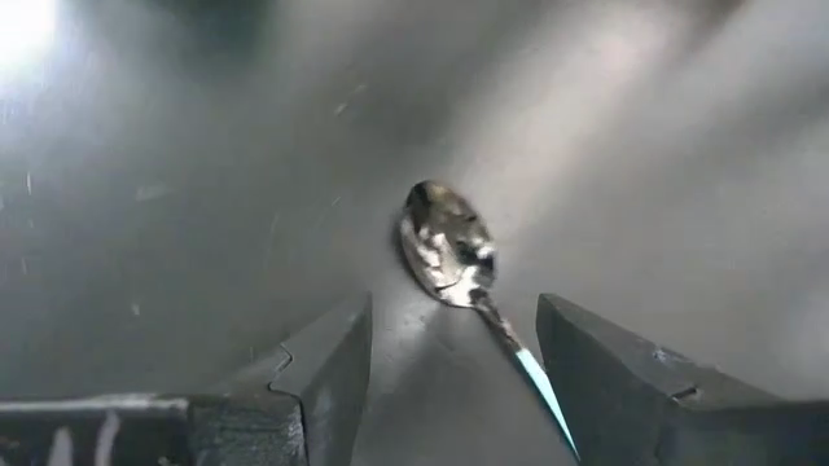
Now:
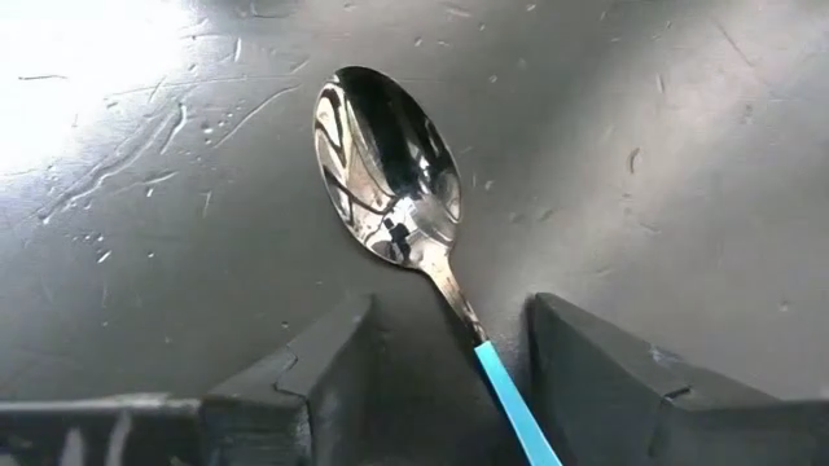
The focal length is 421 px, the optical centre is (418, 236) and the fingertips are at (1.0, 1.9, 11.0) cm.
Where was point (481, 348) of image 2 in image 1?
[522, 355]
